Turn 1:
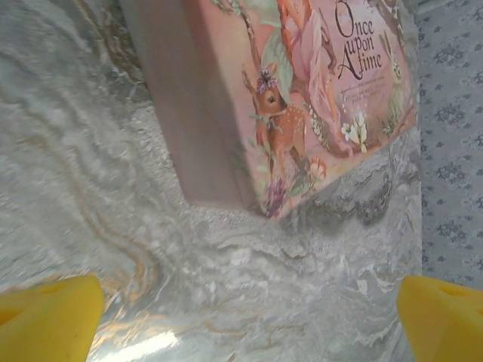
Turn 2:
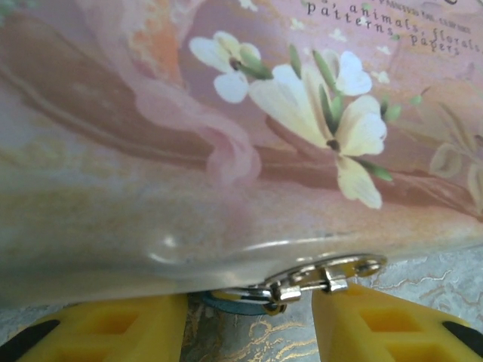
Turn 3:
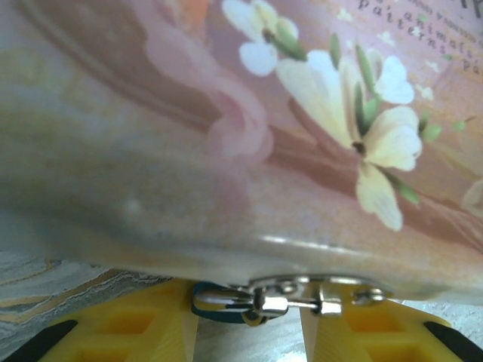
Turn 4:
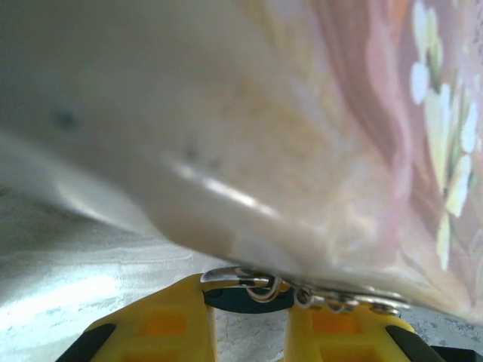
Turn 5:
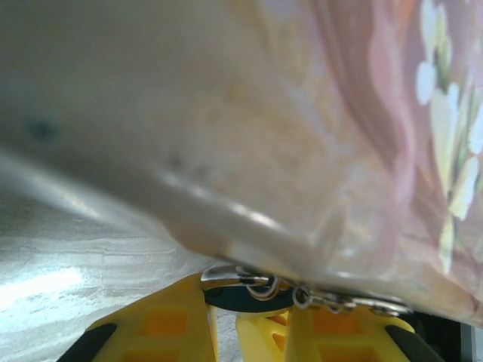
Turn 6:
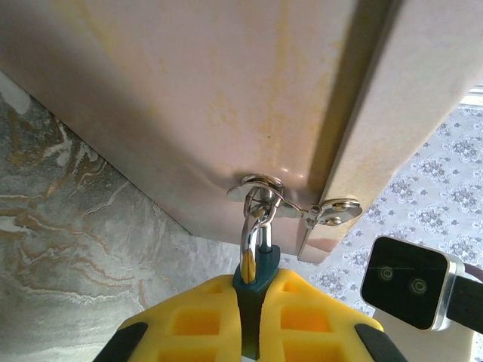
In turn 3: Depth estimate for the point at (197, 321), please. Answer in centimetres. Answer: 9.5 cm.
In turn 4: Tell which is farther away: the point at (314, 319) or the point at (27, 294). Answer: The point at (27, 294).
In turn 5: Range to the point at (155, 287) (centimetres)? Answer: 14.5 cm.
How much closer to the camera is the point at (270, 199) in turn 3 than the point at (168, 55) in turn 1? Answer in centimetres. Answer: 12.3 cm.
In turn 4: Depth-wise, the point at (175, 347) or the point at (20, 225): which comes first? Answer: The point at (175, 347).
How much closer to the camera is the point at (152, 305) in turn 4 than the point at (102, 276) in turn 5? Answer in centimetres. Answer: 5.0 cm.
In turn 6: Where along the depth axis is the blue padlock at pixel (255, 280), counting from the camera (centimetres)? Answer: 8.2 cm.
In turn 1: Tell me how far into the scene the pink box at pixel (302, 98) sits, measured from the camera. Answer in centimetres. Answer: 18.9 cm.
